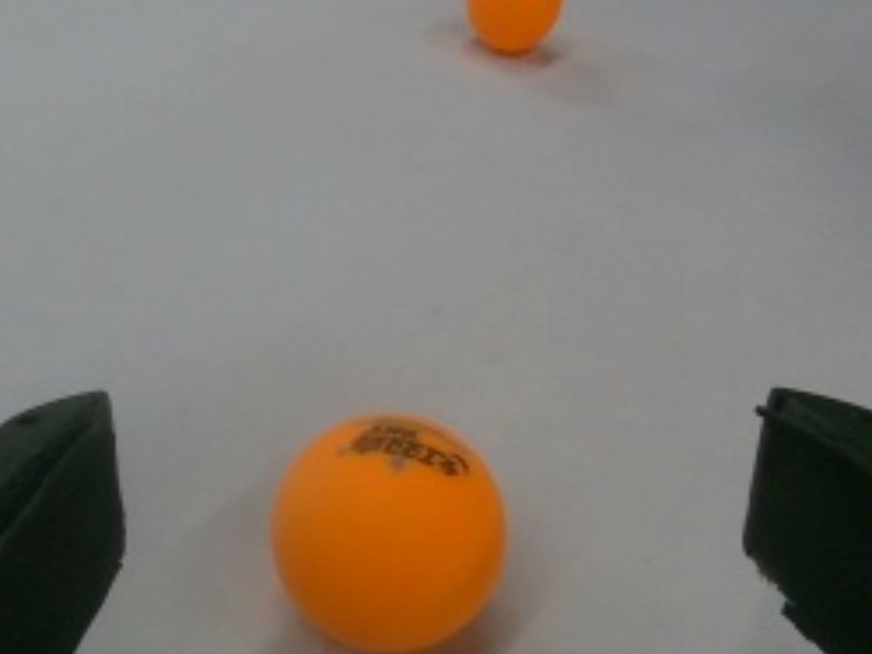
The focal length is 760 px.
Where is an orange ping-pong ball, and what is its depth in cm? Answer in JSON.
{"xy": [513, 1], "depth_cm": 30.9}
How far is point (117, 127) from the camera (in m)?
0.27
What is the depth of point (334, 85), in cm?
30.2
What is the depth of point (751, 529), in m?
0.09
